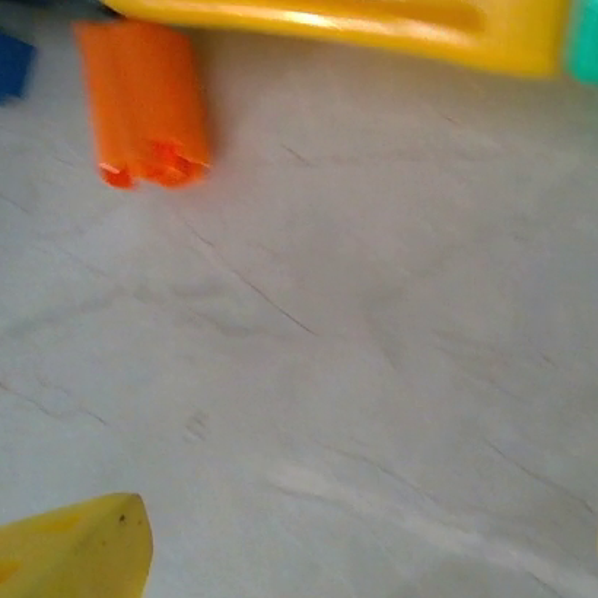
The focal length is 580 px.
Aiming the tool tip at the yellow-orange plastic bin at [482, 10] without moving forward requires 0.022 m to the right and 0.075 m up.
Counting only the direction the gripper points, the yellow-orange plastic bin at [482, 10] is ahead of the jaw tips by 0.061 m.
